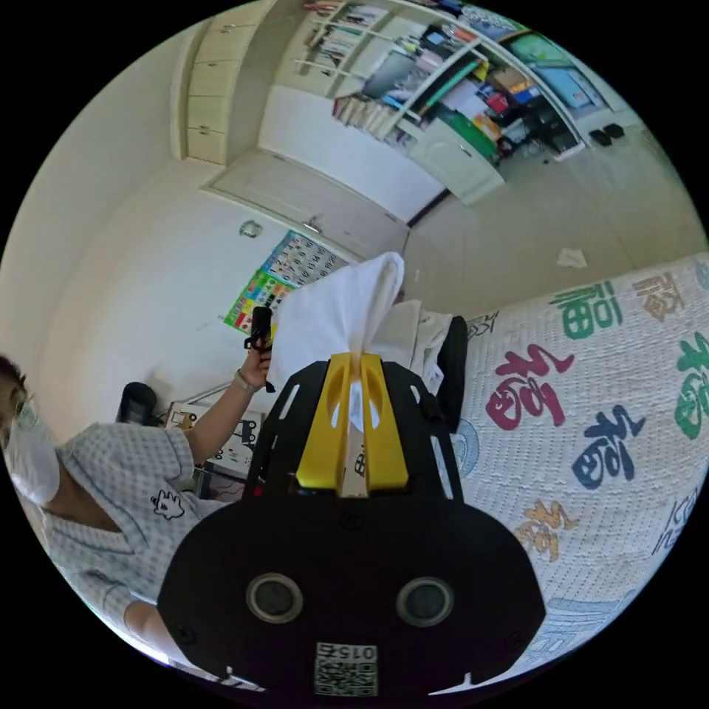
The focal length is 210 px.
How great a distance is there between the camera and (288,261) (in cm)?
153.9

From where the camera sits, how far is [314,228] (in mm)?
1666

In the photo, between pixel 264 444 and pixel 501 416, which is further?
pixel 501 416

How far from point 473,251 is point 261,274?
152.5 cm

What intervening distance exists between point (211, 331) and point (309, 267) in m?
0.927

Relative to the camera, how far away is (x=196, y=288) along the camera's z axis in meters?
1.249

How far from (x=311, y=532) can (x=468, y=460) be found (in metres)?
0.229

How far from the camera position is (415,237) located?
202.8cm

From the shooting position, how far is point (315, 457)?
0.212ft

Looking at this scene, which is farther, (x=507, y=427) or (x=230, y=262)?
(x=230, y=262)

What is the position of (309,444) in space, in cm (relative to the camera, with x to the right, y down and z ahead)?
(-1.6, 3.0, 6.9)

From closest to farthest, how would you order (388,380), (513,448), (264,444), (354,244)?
(264,444), (388,380), (513,448), (354,244)

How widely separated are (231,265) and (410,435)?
1.806 m

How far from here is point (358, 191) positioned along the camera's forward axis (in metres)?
1.903

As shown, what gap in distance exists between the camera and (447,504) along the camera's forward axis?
46mm

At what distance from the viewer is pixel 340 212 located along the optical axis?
5.961 ft

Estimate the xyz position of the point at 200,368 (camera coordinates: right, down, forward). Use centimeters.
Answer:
(-112.6, 6.3, 125.5)

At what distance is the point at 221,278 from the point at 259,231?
1.758 feet

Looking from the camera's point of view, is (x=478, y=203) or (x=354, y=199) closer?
(x=478, y=203)

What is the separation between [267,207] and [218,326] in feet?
3.852

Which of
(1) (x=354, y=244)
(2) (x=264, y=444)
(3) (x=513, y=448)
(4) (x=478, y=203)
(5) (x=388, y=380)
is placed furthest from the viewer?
(1) (x=354, y=244)

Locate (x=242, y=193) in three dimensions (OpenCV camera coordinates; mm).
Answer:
(-1055, -1551, 1388)

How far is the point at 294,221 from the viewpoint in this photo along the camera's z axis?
1592mm
